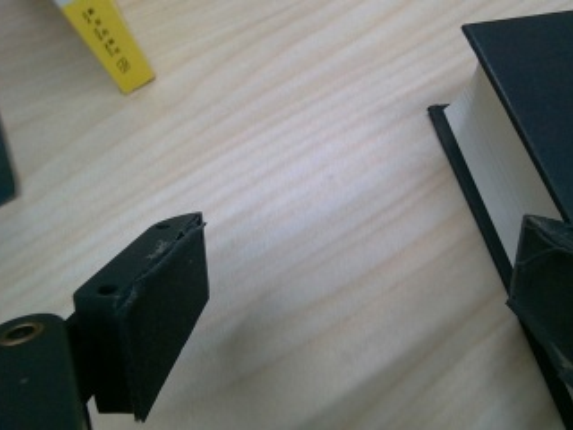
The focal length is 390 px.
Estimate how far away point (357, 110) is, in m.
0.151
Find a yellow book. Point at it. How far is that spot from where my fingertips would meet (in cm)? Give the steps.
Where the fingertips would meet: pixel (358, 240), depth ≈ 11.4 cm
Yellow book: pixel (95, 18), depth ≈ 12.4 cm
Forward = object depth − fingertip depth = 12.4 − 11.4 = 1.0 cm
Right of the fingertips ≈ -8.3 cm
Down from the fingertips ≈ -7.1 cm
Total distance = √(forward² + right² + down²) = √(1.0² + (-8.3)² + (-7.1)²) = 11.0 cm
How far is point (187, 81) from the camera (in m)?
0.156
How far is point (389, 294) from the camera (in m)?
0.121
